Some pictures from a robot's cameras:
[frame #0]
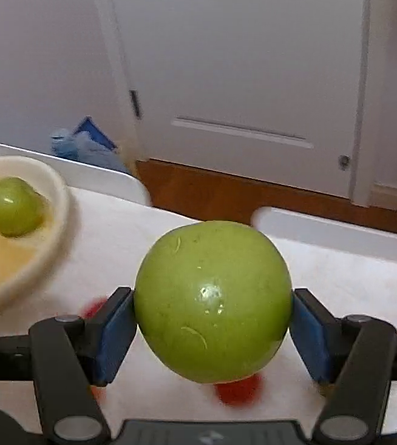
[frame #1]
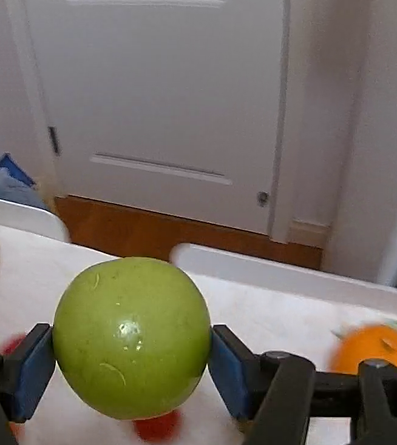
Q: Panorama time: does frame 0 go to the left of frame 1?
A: yes
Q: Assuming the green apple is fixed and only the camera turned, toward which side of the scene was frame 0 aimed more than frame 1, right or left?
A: left
